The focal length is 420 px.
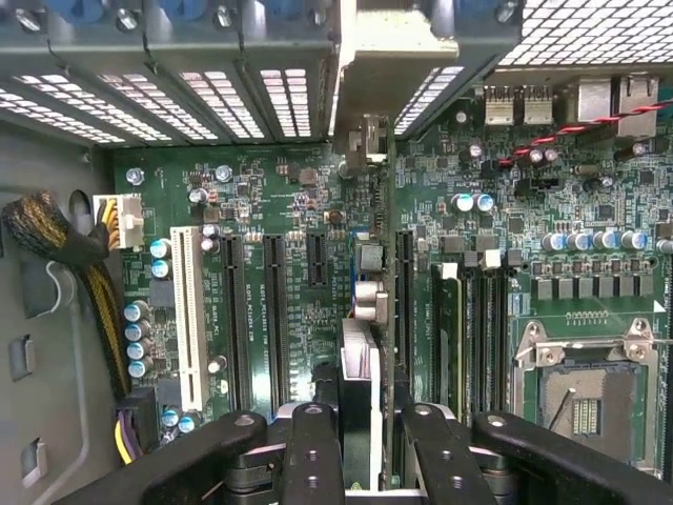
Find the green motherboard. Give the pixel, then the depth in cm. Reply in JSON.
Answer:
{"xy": [296, 201], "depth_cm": 19.9}

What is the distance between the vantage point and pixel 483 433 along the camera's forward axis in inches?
3.84

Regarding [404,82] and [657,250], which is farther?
[657,250]

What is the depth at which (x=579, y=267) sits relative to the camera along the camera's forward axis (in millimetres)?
205

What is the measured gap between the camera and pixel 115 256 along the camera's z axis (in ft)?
0.625

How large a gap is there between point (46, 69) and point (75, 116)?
0.044 m

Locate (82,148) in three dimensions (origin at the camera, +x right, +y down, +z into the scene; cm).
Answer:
(-11.0, -4.7, 17.9)

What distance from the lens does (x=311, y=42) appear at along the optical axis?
3.54 inches

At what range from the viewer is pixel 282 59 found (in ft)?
0.318

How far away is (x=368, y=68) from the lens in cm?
10.0

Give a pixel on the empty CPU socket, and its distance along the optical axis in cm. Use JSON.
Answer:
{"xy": [589, 390], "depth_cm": 21.0}

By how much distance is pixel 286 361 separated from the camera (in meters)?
0.204

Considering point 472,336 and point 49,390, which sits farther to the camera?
point 472,336

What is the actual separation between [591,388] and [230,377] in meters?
0.183

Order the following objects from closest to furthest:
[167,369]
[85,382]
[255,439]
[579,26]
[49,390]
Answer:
[255,439] → [579,26] → [49,390] → [85,382] → [167,369]

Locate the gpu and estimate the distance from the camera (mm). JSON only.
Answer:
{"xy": [360, 363], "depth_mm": 127}

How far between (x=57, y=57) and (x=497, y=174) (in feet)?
0.586

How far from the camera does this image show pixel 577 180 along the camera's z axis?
0.203 metres

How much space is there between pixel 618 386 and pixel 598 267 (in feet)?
0.207

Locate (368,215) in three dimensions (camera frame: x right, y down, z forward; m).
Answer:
(0.016, -0.021, 0.200)
